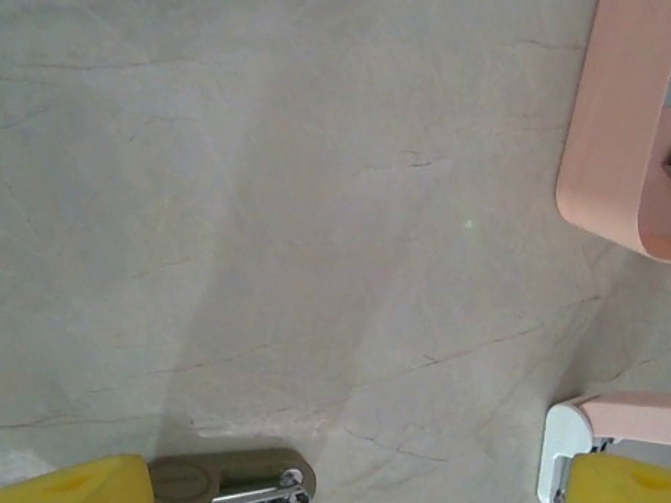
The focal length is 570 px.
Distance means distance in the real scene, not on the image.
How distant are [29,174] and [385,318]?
12.4cm

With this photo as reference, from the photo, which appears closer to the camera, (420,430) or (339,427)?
(339,427)

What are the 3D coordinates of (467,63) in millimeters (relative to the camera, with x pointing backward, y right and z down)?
(-202, 47, -67)

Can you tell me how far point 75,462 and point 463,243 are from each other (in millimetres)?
153

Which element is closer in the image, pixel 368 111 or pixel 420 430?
pixel 368 111

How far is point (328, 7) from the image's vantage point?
173 millimetres

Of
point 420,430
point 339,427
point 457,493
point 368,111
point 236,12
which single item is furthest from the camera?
point 457,493

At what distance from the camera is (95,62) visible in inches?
5.83

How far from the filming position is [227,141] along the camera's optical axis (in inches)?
6.64

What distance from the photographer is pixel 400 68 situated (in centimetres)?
18.9

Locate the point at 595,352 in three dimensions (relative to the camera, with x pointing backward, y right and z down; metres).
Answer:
(-0.276, 0.130, 0.051)

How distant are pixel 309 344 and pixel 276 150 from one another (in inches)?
2.66

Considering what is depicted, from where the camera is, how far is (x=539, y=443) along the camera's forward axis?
0.891ft

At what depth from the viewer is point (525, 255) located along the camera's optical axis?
0.237 metres

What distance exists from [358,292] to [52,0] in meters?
0.124

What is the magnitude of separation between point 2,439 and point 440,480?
17.2 cm

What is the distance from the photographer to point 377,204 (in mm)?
197

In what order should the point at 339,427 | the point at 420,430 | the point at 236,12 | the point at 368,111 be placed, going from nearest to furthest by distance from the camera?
the point at 236,12 → the point at 368,111 → the point at 339,427 → the point at 420,430

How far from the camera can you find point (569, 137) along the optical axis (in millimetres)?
229

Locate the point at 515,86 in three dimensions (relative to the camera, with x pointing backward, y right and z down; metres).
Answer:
(-0.214, 0.068, -0.062)

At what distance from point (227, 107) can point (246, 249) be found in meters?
0.043

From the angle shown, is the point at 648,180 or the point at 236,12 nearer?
the point at 236,12

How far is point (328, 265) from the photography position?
0.193 m
